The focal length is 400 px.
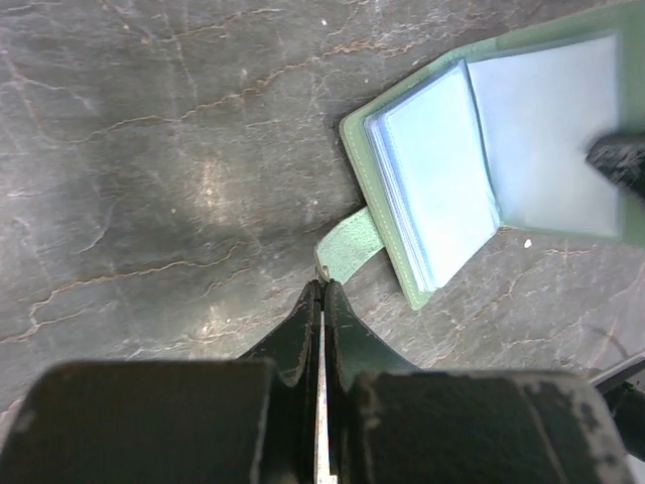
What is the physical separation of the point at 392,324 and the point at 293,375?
0.148 metres

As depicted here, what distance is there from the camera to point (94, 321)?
133 mm

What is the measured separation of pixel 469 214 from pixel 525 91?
6.3cm

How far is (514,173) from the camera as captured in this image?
194 mm

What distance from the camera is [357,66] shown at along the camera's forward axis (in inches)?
6.47

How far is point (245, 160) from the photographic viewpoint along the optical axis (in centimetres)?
14.8

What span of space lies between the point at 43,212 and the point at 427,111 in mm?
150

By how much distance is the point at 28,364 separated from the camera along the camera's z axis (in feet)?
0.411

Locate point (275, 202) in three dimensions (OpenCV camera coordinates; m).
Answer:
(-0.021, -0.016, 0.159)

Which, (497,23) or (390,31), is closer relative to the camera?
(390,31)

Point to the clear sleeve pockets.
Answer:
(434, 192)

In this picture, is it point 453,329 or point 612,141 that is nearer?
point 612,141

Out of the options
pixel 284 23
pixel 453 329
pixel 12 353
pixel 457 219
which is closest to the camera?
pixel 12 353

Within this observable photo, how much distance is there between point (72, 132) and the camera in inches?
4.62

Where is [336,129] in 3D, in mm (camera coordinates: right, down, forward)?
(3, -48, 166)

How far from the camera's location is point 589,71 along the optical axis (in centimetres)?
14.5

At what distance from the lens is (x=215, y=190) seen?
0.145 m

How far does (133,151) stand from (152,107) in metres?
0.016
